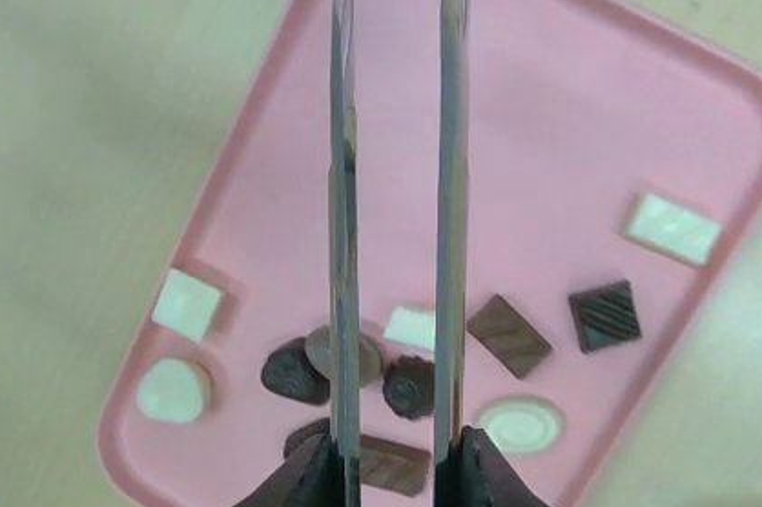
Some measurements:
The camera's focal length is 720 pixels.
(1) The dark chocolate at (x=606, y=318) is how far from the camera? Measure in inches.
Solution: about 11.7in
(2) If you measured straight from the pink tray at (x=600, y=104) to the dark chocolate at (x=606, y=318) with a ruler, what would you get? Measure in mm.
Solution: about 89mm
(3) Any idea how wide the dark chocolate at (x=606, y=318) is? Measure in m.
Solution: about 0.024m
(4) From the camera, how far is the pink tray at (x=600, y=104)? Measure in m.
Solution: about 0.300m
